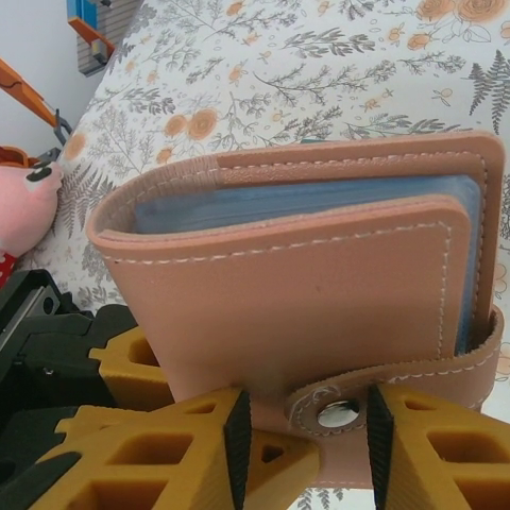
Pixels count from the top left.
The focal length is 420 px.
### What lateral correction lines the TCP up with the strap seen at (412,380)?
right by 2.2 cm

